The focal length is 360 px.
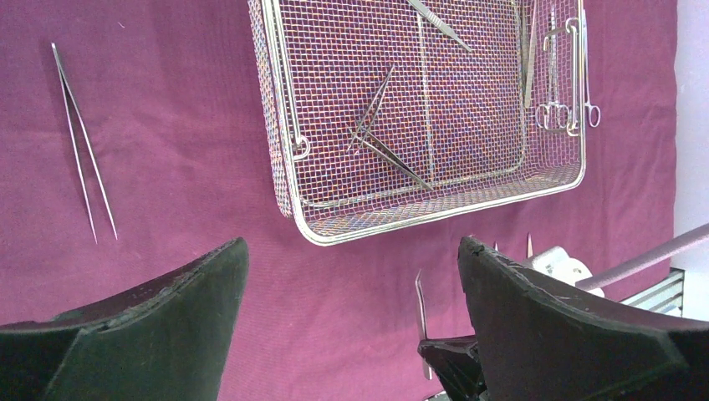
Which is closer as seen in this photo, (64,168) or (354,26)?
(64,168)

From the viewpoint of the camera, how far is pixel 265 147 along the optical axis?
0.30m

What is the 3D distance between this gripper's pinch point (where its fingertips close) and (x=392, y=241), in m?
0.23

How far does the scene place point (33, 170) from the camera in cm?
23.0

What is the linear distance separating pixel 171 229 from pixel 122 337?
0.736ft

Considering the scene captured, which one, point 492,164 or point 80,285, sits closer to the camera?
point 80,285

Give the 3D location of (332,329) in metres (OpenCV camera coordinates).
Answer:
(-0.023, 0.123, 0.345)

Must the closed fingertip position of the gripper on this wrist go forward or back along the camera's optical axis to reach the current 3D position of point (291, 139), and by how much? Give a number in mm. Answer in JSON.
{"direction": "forward", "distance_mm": 93}

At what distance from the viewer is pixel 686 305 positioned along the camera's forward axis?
0.71 m

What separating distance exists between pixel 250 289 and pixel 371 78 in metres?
0.22

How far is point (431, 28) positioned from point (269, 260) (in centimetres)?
28.3

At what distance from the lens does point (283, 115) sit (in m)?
0.24

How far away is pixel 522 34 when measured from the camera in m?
0.43

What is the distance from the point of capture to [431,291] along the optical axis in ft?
1.31

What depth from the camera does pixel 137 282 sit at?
0.26 metres

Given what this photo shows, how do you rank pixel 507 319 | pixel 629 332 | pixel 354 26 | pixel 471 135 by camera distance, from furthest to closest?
pixel 471 135 > pixel 354 26 > pixel 507 319 > pixel 629 332

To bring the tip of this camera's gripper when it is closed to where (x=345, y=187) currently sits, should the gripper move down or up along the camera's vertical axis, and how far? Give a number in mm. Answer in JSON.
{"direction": "up", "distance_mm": 32}

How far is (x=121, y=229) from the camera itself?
25.6cm

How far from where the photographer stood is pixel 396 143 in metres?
0.36

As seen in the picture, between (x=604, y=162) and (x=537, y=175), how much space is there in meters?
0.18

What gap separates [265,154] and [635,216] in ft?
2.05

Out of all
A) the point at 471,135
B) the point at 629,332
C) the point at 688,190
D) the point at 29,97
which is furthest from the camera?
the point at 688,190

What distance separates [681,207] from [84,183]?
916 millimetres

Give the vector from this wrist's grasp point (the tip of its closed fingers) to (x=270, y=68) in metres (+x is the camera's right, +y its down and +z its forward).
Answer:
(-0.054, -0.105, 0.084)

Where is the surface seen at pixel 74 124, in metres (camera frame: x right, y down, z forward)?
(-0.189, -0.053, 0.239)

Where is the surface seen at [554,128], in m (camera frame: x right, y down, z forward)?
(0.254, -0.095, 0.456)

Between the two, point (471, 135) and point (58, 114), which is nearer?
point (58, 114)
